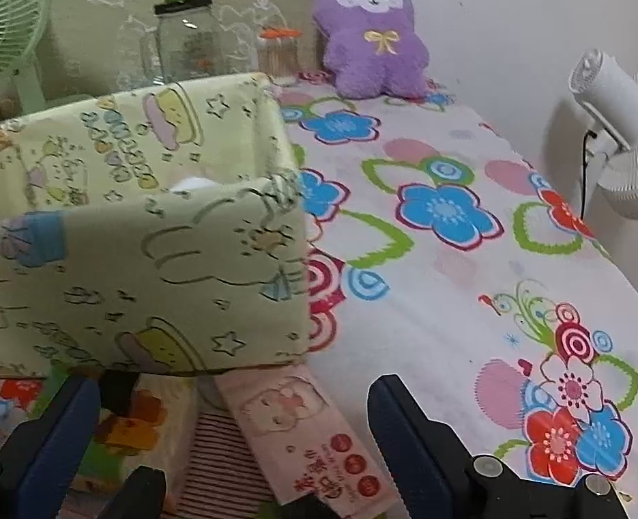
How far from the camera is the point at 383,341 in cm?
20.9

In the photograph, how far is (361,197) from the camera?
1.023 feet

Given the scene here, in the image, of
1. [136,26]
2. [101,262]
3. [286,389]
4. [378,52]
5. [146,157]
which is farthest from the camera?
[136,26]

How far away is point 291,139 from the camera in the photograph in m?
0.397

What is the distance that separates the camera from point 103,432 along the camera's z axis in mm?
137

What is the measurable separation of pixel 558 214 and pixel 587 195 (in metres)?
0.425

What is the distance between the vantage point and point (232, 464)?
156 millimetres

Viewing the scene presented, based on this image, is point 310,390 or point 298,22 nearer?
point 310,390

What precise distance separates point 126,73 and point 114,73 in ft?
0.069

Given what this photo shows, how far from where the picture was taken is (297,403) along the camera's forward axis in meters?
0.171

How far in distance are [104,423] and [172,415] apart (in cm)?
2.8

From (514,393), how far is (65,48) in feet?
2.319

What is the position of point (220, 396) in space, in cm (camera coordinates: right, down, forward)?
(-4.4, 6.3, 18.2)

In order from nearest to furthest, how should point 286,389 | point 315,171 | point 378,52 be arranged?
point 286,389 → point 315,171 → point 378,52

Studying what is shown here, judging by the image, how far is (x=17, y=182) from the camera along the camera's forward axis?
9.23 inches

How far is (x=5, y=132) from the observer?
0.725 feet

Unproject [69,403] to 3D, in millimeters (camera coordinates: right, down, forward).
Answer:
(-58, 35, 83)

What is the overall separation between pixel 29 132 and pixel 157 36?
0.884ft

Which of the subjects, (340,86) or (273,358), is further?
(340,86)

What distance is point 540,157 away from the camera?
748mm

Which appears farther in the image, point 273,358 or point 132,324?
point 273,358

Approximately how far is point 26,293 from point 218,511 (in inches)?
4.54

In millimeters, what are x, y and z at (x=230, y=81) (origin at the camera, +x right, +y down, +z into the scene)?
(-52, -113, 244)
